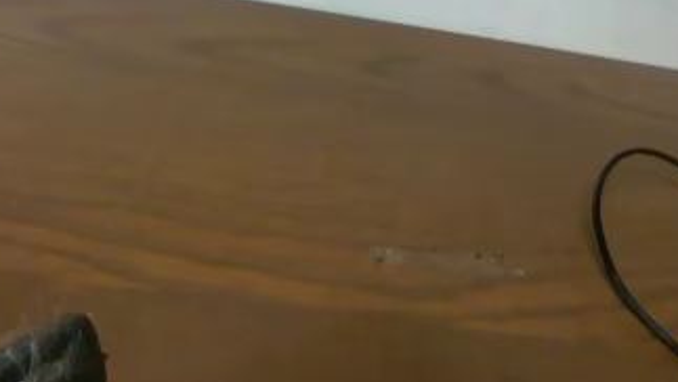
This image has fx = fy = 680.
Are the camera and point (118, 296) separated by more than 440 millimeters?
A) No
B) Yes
A)
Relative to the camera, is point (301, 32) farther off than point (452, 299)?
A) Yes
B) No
A)
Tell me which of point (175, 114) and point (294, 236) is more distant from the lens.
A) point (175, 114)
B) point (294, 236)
A)
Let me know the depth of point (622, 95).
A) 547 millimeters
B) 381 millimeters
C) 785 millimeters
A)
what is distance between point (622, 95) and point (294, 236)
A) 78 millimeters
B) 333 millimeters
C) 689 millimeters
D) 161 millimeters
B)
